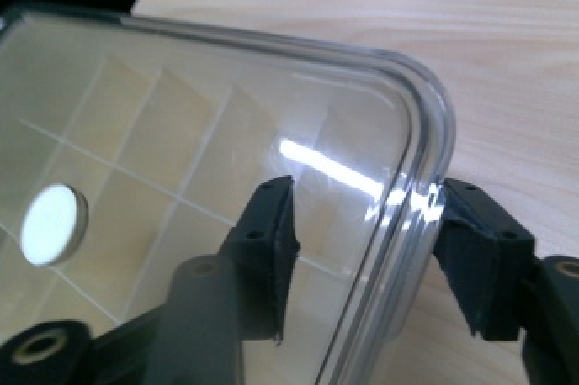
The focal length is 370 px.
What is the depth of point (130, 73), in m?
0.233
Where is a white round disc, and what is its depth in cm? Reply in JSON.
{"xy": [51, 226], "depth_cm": 15.6}
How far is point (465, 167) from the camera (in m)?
0.181
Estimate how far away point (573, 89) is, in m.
0.172
